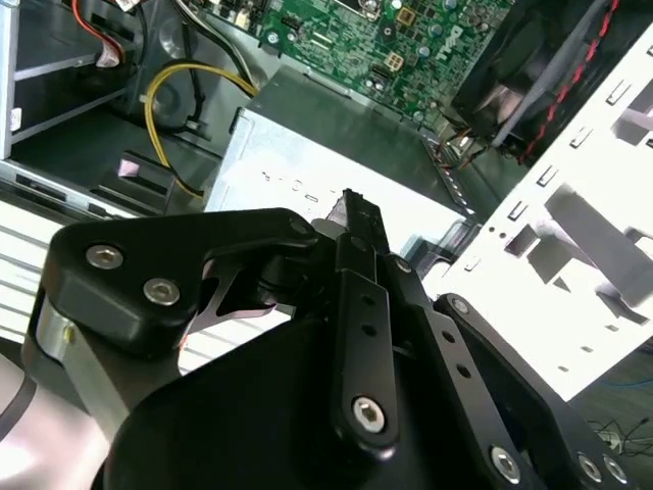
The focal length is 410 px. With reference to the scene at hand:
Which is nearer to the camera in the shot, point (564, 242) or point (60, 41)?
point (60, 41)

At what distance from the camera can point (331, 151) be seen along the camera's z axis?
209mm

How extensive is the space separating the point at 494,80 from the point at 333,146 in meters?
0.12

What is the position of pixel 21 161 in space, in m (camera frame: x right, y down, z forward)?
(-0.165, -0.043, 0.217)

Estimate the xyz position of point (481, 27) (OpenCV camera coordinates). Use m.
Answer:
(0.116, -0.160, 0.297)

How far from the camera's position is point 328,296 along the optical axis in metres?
0.10

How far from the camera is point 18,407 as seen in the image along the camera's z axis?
38.6 centimetres

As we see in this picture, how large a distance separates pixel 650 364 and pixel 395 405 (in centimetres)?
211.1

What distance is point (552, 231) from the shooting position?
1.302 ft

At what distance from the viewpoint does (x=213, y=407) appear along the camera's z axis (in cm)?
6.2

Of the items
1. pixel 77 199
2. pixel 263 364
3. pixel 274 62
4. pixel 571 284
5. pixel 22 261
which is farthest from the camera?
pixel 571 284

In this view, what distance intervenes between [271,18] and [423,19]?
11.4 cm

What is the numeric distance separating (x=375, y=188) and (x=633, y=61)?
0.12 m

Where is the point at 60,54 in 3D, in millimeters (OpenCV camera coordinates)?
(-160, -113, 241)

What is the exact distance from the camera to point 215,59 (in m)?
0.33

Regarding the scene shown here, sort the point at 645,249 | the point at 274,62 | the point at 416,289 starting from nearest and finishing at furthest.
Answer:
the point at 416,289, the point at 274,62, the point at 645,249

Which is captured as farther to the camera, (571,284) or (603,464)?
(571,284)

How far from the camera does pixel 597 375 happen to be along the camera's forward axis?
51.1 centimetres

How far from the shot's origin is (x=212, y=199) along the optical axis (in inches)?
8.93

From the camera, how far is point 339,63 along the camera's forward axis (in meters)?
0.32

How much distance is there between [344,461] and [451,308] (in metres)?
0.07

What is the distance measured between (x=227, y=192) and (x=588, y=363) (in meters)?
0.51
